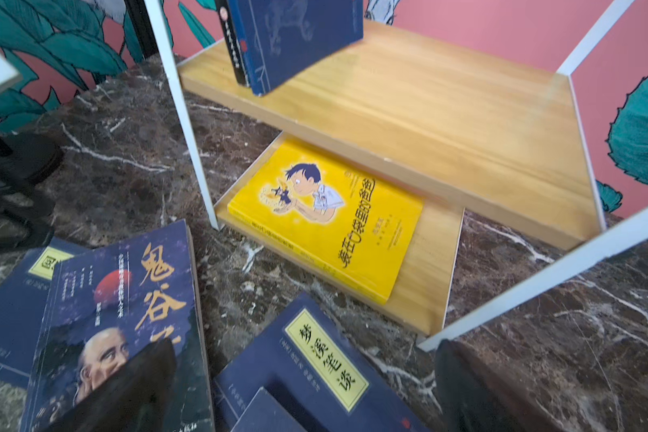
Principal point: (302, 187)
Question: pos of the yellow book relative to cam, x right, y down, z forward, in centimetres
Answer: [5.1, 2.1, 33.0]

